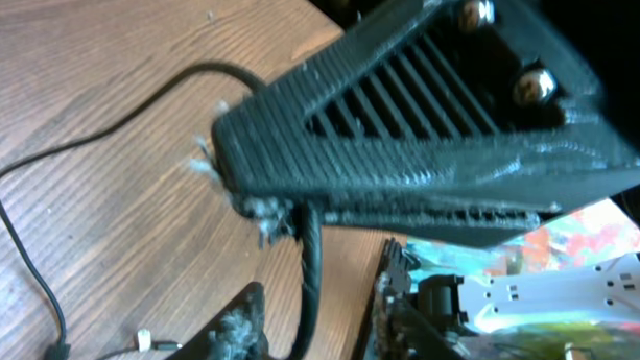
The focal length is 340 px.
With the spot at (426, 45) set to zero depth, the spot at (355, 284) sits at 0.479 meters.
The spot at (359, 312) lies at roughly 0.537 meters from the camera.
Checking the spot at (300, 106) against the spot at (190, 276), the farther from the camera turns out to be the spot at (190, 276).
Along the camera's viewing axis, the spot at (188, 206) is 0.406 meters out.
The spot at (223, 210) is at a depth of 0.435 meters.
